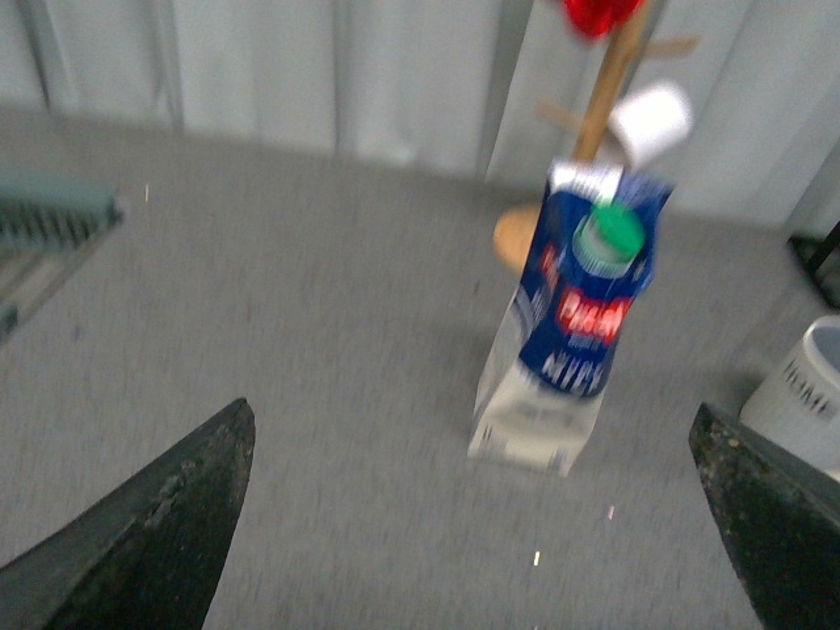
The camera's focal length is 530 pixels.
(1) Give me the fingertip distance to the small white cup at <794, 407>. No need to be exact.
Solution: 37 centimeters
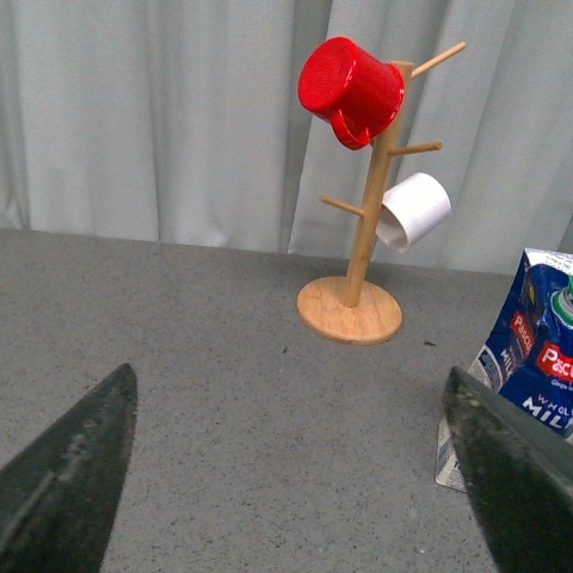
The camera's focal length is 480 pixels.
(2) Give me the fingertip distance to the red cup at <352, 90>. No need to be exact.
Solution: 36 centimeters
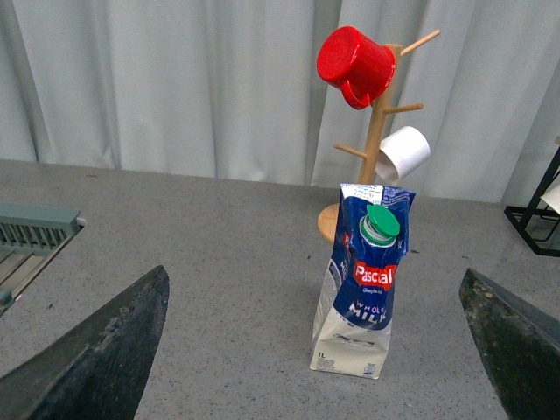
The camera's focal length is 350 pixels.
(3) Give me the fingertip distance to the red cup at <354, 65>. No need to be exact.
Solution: 36 centimeters
